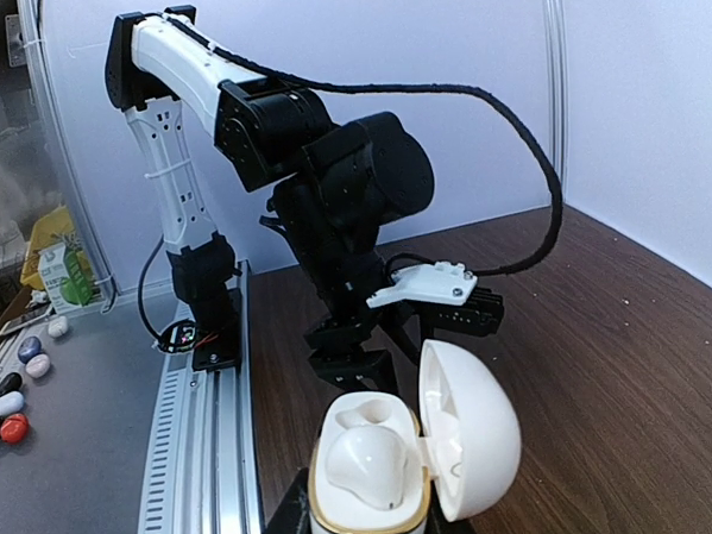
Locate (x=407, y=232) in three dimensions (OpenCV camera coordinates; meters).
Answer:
(0.103, -0.069, 0.807)

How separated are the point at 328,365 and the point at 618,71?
0.740 meters

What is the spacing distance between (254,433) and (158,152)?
0.337 meters

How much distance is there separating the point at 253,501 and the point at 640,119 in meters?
0.825

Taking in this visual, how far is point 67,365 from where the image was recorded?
1.758 ft

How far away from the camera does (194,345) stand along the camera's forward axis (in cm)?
53.6

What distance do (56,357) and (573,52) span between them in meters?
1.168

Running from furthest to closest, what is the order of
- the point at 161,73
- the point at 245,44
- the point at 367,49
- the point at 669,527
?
1. the point at 367,49
2. the point at 245,44
3. the point at 161,73
4. the point at 669,527

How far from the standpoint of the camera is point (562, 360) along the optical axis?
1.391ft

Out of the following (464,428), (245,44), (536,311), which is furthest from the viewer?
(245,44)

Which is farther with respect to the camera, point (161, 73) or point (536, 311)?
point (536, 311)

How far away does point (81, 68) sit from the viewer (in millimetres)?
536

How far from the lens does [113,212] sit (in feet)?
2.170

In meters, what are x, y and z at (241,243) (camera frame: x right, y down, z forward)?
(-0.220, -0.046, 0.756)

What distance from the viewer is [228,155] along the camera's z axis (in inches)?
11.60

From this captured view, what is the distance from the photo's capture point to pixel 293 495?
8.0 centimetres

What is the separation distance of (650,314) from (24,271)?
49.81 inches

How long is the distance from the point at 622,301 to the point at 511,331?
188mm

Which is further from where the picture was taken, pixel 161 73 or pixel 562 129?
pixel 562 129

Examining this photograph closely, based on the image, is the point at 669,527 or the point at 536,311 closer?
the point at 669,527

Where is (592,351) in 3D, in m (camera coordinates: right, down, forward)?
(0.288, 0.102, 0.426)

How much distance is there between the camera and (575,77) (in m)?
0.710

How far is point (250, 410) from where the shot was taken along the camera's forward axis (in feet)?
1.412
